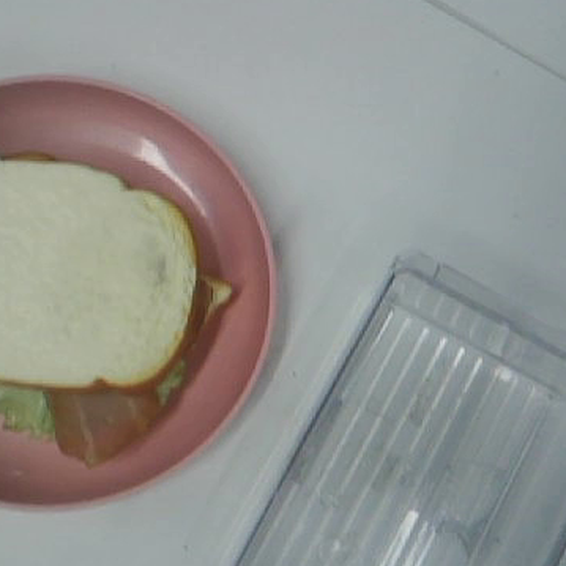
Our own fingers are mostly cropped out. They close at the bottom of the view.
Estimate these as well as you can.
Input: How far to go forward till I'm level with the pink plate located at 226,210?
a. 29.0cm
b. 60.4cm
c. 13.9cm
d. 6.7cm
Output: a. 29.0cm
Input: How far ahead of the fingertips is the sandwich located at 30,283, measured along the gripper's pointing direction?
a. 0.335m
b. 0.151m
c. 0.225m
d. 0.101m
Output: c. 0.225m
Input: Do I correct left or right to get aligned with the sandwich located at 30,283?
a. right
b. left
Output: b. left
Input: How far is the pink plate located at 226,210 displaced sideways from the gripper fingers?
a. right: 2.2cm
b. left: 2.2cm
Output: b. left: 2.2cm
